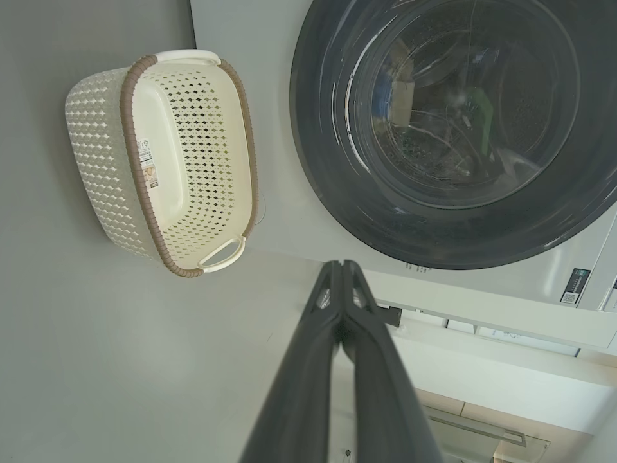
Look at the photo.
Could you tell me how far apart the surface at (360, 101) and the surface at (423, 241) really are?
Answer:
9.6in
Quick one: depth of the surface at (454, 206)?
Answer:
18.5in
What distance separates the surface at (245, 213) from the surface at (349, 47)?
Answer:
11.5in
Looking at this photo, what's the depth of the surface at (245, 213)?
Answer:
19.9in
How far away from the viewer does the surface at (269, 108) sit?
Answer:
20.2in
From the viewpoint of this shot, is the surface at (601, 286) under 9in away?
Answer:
nope
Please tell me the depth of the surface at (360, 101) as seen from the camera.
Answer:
19.4in
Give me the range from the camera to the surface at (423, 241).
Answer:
19.1in
